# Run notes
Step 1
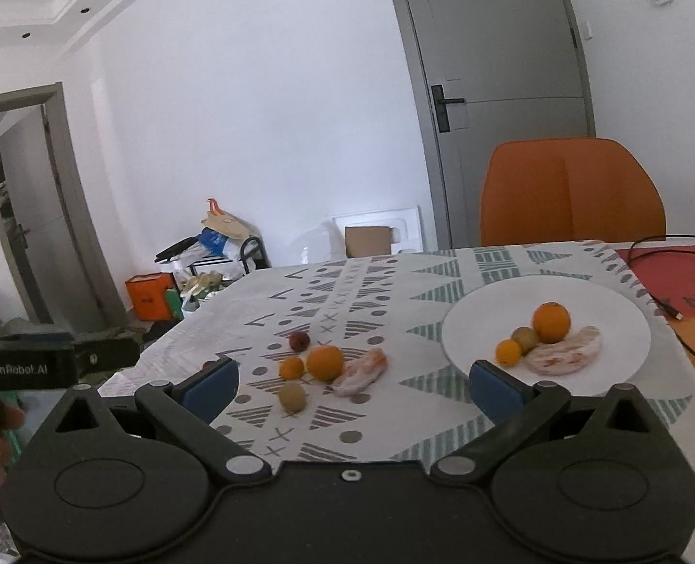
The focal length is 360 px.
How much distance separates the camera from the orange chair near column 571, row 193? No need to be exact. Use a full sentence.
Seen from the camera, the orange chair near column 571, row 193 lies at a depth of 724 mm.
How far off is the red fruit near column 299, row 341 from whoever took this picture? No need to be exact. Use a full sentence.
The red fruit near column 299, row 341 is at a depth of 413 mm.
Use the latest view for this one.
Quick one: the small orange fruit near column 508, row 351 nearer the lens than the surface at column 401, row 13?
yes
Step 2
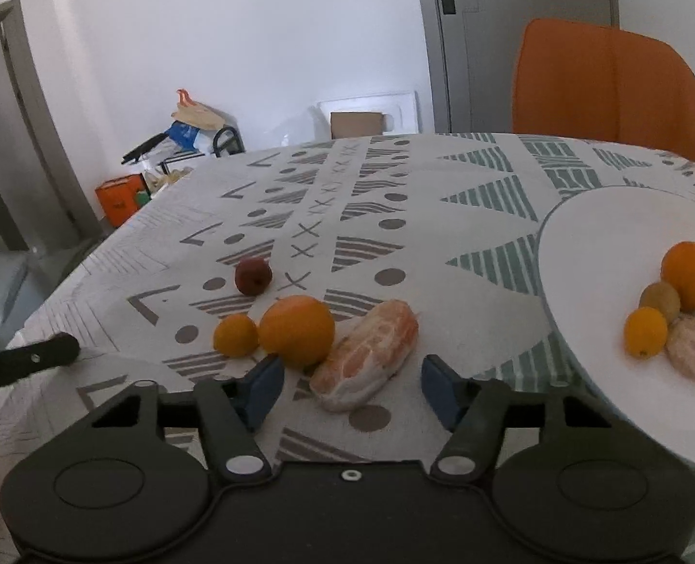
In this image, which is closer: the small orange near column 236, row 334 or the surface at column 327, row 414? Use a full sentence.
Looking at the small orange near column 236, row 334 and the surface at column 327, row 414, what sits nearer the lens is the surface at column 327, row 414.
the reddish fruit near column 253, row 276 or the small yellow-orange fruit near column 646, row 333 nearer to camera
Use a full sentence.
The nearer to the camera, of the reddish fruit near column 253, row 276 and the small yellow-orange fruit near column 646, row 333, is the small yellow-orange fruit.
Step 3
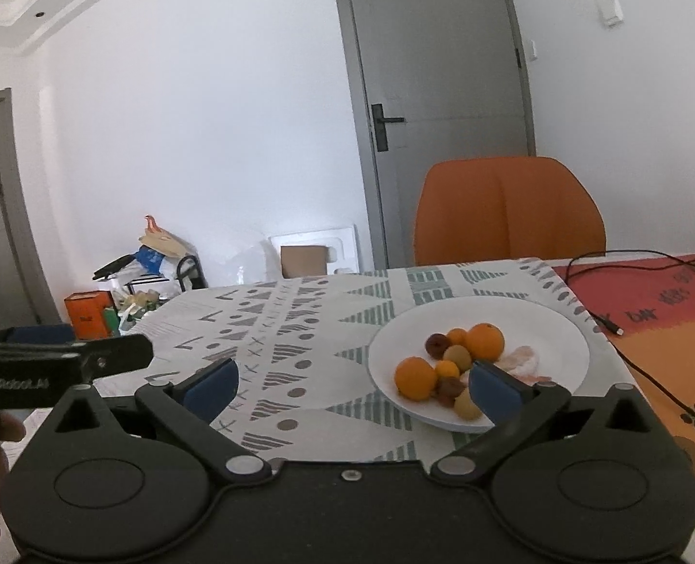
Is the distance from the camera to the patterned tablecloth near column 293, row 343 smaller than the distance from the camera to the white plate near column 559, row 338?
no
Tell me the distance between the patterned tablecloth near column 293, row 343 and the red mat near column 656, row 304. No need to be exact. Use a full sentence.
The segment joining the patterned tablecloth near column 293, row 343 and the red mat near column 656, row 304 has a length of 497 mm.
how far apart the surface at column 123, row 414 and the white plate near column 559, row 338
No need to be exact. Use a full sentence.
The estimated distance from the white plate near column 559, row 338 to the surface at column 123, row 414 is 349 mm.
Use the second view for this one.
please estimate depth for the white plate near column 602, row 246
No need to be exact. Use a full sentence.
Looking through the camera, the white plate near column 602, row 246 is about 178 mm away.
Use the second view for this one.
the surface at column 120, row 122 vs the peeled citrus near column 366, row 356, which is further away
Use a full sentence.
Of the surface at column 120, row 122 and the peeled citrus near column 366, row 356, the more distant from the viewpoint is the surface at column 120, row 122.
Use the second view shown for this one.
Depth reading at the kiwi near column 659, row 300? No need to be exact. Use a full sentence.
The scene depth at the kiwi near column 659, row 300 is 132 mm.
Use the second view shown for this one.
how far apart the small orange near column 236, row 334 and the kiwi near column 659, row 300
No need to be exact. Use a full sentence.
A string stretched from the small orange near column 236, row 334 to the kiwi near column 659, row 300 would measure 226 mm.
